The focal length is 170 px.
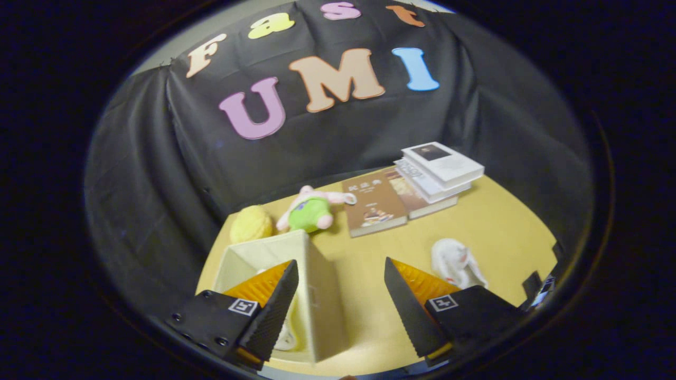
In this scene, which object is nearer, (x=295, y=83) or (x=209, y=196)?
(x=295, y=83)

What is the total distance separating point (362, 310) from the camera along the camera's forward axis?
29.5 centimetres

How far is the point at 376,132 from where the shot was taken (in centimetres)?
77.6

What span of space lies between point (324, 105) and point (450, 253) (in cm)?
78.3

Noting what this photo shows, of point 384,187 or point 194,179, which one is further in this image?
point 194,179

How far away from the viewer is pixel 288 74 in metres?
0.558

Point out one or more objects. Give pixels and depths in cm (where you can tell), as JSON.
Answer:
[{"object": "brown book", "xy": [374, 208], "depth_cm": 50.8}, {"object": "storage box", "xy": [316, 295], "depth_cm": 22.6}, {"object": "shoe", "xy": [287, 338]}, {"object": "yellow fuzzy ball", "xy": [251, 224], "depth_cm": 50.8}, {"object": "pink plush toy", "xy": [311, 211], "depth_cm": 46.9}]

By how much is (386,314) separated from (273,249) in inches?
11.26

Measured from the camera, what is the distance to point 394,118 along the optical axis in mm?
733

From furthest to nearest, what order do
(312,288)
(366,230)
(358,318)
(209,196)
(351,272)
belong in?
(209,196)
(366,230)
(351,272)
(358,318)
(312,288)

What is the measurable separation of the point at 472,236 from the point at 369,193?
0.365m

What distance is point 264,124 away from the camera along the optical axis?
695 millimetres

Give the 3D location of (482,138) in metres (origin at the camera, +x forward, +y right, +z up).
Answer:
(0.741, 0.866, 0.416)

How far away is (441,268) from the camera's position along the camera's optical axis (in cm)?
28.4

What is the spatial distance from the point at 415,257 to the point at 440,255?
0.076 meters

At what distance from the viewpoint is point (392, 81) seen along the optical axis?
2.014 ft

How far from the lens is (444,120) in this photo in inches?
28.64

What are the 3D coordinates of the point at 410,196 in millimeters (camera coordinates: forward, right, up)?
(510, 214, 1)
